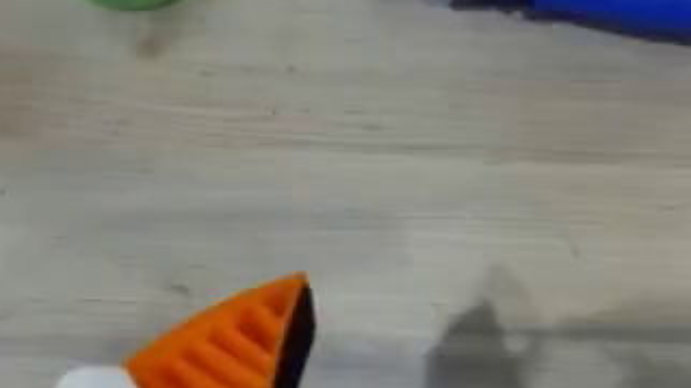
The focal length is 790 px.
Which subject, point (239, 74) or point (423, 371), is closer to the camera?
point (423, 371)

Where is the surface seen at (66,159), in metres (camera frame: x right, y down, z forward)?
(-0.145, -0.017, 0.457)

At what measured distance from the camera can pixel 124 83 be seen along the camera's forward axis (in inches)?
17.99

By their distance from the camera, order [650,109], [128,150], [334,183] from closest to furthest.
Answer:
1. [650,109]
2. [334,183]
3. [128,150]

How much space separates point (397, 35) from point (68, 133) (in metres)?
0.183

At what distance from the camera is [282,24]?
1.448 ft

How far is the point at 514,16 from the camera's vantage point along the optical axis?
412 millimetres

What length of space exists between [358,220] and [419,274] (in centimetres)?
4.2

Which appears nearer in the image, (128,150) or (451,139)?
(451,139)

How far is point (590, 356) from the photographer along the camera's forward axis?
37.2 cm

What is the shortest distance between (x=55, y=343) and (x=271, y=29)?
0.199m

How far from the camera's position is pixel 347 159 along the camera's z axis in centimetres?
42.0

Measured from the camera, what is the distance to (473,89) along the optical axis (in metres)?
0.410

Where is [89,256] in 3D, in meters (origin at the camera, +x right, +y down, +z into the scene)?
(-0.131, 0.034, 0.444)

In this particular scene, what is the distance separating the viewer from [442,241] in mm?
400

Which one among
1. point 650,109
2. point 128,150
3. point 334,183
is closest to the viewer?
point 650,109

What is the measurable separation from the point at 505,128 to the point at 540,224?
2.07 inches

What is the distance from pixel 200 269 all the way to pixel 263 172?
6.0cm

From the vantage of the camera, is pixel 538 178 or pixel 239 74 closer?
pixel 538 178

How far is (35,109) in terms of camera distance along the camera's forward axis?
0.467 m

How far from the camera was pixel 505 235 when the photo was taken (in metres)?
0.393

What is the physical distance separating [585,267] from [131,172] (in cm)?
24.3

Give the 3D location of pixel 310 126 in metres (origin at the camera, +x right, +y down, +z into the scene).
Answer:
(-0.017, -0.035, 0.428)
